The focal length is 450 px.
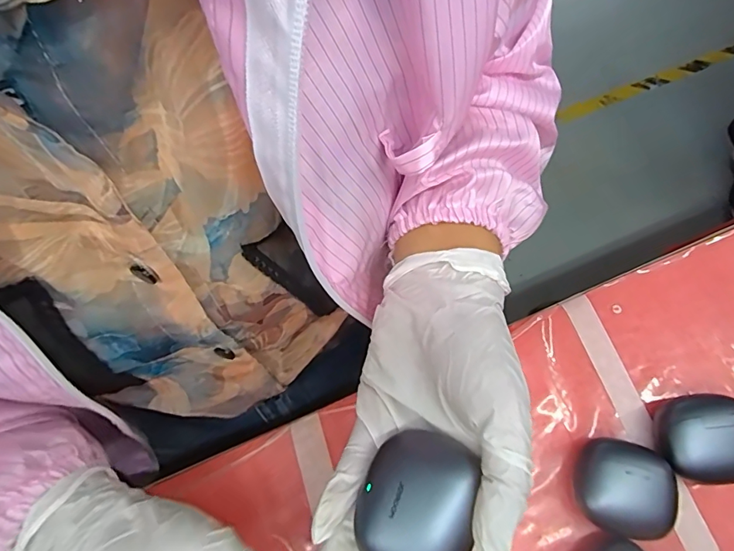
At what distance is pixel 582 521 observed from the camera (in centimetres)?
26.1

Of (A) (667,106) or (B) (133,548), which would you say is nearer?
(B) (133,548)

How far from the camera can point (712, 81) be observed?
127.2 centimetres

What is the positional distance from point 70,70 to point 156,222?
0.187 ft

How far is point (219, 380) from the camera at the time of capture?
0.897 feet

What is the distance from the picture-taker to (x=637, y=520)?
0.785ft

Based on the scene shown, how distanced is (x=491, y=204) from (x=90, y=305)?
0.615 ft

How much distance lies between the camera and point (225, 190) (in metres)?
0.17

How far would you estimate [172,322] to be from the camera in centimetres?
21.0

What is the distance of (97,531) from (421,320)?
0.581ft

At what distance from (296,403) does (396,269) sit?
207 millimetres

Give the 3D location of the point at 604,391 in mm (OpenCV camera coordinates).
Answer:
(159, 77, 289)

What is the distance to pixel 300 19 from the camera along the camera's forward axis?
0.11 m

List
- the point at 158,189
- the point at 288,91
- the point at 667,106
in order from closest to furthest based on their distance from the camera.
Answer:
the point at 288,91, the point at 158,189, the point at 667,106

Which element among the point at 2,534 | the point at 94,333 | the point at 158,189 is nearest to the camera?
the point at 158,189

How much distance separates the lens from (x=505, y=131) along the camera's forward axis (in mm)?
246

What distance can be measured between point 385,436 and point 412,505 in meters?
0.04

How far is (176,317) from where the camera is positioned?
208mm

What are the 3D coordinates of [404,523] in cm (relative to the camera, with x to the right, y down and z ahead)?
(1.5, 9.7, 17.6)

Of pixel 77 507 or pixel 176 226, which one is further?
pixel 77 507

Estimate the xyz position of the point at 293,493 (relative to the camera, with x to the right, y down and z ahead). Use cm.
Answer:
(-4.4, 13.5, 28.3)

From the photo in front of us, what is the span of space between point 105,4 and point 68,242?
0.290 feet

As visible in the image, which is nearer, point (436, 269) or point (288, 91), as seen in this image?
point (288, 91)
